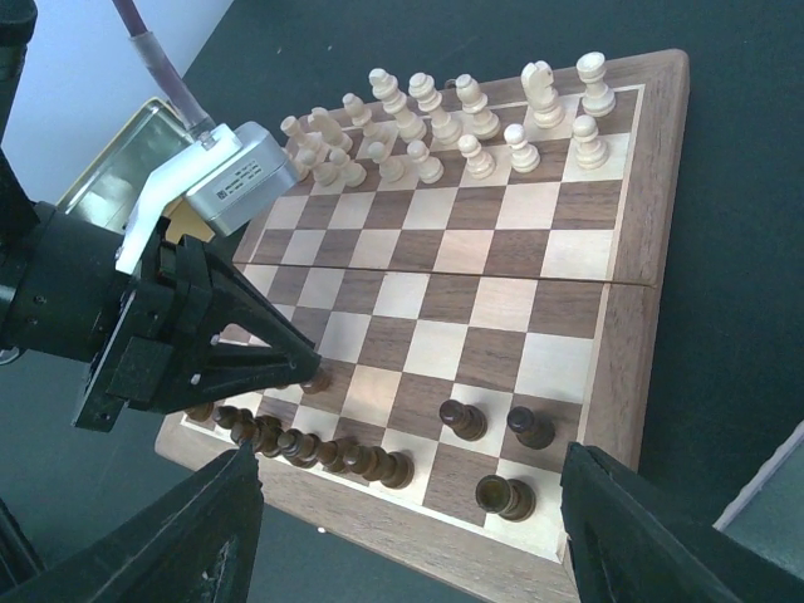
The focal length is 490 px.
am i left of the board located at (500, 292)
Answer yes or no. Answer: yes
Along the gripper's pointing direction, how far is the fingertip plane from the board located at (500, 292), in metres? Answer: 0.157
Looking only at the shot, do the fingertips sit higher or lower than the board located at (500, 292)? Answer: lower
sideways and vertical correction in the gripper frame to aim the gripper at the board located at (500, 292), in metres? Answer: 0.047 to the right and 0.032 down
